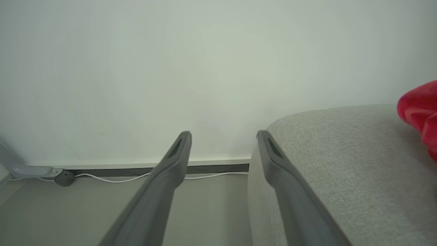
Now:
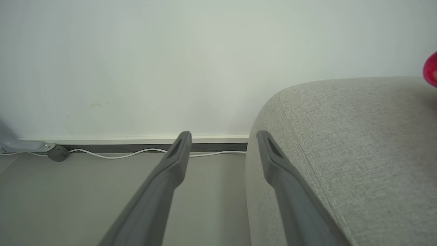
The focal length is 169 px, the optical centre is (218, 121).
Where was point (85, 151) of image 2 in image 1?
[91, 176]
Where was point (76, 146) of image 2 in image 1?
[82, 171]
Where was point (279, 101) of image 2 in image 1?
[275, 132]
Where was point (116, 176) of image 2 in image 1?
[122, 200]
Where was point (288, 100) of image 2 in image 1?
[282, 131]
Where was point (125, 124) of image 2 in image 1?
[131, 149]
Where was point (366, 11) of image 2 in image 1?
[350, 44]
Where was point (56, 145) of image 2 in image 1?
[63, 170]
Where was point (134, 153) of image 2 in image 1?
[138, 176]
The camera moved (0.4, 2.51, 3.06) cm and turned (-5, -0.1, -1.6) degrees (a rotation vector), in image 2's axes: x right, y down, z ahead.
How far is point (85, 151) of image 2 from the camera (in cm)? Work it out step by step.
Match in image 1: (91, 176)
Lens distortion: small
With the camera's turn undone = (91, 176) rotated by (5, 0.1, 1.6) degrees = (93, 157)
Parallax in x = 93 - 85 = 8 px, too small to triangulate
Estimated depth ≈ 55.7 cm
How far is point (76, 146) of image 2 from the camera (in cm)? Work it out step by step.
Match in image 1: (82, 171)
Lens distortion: too large to triangulate
Estimated depth ≈ 57.1 cm
